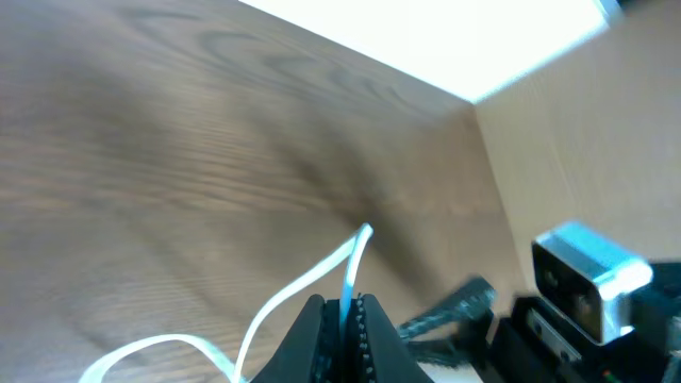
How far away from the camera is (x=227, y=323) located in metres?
0.385

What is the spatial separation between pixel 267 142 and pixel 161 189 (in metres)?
0.164

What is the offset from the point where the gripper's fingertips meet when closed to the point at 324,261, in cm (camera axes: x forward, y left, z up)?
(40.3, 2.6, -6.5)

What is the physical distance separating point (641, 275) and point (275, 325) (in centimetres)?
37.1

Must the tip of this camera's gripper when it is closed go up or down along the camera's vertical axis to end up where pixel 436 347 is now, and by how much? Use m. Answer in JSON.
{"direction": "down", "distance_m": 0.071}

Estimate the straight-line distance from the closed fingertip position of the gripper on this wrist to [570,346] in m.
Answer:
0.161

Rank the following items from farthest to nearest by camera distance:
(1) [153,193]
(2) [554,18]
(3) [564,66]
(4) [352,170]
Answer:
1. (3) [564,66]
2. (2) [554,18]
3. (4) [352,170]
4. (1) [153,193]

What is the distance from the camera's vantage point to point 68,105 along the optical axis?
0.350 meters

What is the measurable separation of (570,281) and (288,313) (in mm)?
349

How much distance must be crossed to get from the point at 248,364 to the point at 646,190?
0.840 meters

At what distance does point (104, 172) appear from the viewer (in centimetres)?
35.3

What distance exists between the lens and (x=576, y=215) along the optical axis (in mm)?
817

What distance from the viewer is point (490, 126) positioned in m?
0.985

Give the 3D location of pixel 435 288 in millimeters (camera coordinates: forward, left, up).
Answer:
(646, -173, -181)

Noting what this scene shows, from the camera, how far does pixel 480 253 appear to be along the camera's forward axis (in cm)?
79.0

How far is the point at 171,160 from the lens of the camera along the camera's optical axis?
401 mm

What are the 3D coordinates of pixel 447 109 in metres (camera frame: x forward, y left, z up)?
(0.906, -0.274, 0.218)

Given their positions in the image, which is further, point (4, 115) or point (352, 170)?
point (352, 170)

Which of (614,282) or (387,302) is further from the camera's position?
(387,302)

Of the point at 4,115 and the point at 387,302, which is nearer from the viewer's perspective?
the point at 4,115

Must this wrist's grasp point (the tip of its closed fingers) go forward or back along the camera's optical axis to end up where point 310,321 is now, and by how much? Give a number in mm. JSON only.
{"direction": "back", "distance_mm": 20}

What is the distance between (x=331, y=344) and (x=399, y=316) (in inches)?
20.53

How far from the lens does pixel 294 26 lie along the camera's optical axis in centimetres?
61.5

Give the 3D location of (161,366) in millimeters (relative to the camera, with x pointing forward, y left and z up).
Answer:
(333, 177, -170)

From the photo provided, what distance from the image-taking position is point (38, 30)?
354 mm

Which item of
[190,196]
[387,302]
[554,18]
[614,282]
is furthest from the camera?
[554,18]

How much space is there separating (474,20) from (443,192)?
35.8cm
